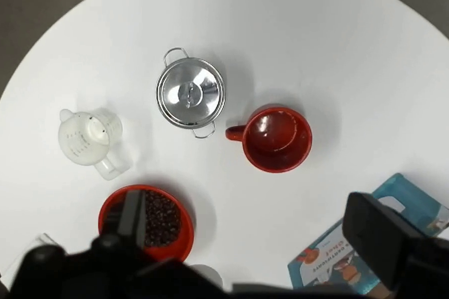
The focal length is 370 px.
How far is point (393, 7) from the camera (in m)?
0.493
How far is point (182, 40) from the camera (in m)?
0.560
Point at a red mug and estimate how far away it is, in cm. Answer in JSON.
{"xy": [274, 136], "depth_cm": 56.9}
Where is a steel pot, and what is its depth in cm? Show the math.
Location: (190, 88)
Opposite edges: (172, 124), (207, 61)
Apparent span = √((207 - 172)² + (124 - 61)²) = 72 px
Physical span ≈ 9.9 cm
Depth = focal length · physical span / apparent span = 370 · 9.9 / 72 = 50.9 cm
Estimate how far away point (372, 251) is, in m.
0.139
